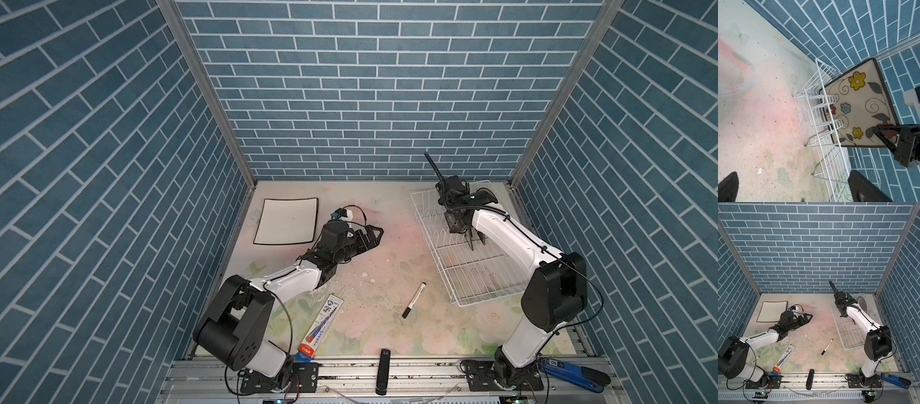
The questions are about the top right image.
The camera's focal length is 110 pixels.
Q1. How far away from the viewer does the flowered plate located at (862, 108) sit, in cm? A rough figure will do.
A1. Maybe 38 cm.

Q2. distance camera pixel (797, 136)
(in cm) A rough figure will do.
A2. The camera is 32 cm from pixel (797, 136).

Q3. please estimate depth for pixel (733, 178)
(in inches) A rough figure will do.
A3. I'd say 3 in.

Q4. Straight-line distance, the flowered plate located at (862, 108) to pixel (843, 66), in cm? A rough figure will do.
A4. It comes to 44 cm.

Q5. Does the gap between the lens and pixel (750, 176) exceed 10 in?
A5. no

